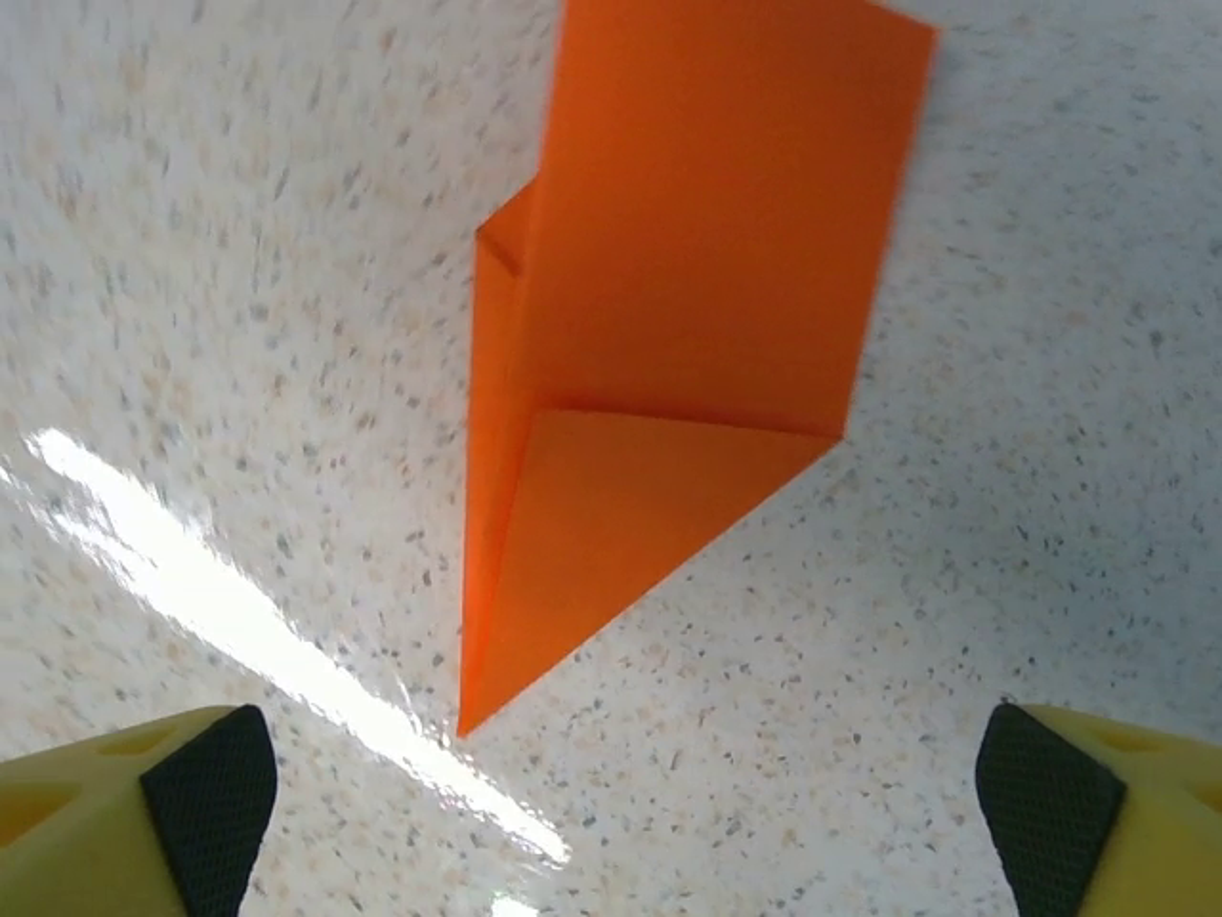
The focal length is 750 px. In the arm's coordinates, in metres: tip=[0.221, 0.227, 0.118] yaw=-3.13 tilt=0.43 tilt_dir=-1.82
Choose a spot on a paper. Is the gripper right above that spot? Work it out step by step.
Paper: pixel (669, 325)
Where the gripper would land: (576, 580)
Error right in the picture ≈ 0.024 m
Error up in the picture ≈ 0.065 m
Picture right, in the arm's axes = (cos(yaw), sin(yaw)) = (cos(-3.13), sin(-3.13)) = (-1.000, -0.012)
Picture up, in the arm's axes = (-sin(yaw), cos(yaw)) = (0.012, -1.000)
Move = error right · picture right + error up · picture up = 0.024 · (-1.000, -0.012) + 0.065 · (0.012, -1.000) = (-0.023, -0.065) m
Goal = tip + move = (0.221, 0.227) + (-0.023, -0.065) = (0.198, 0.162) m
Length of the move = √((-0.023)² + (-0.065)²) = 0.069 m
Lined up (within 0.02 m)? 0.069 ≥ 0.02, so no
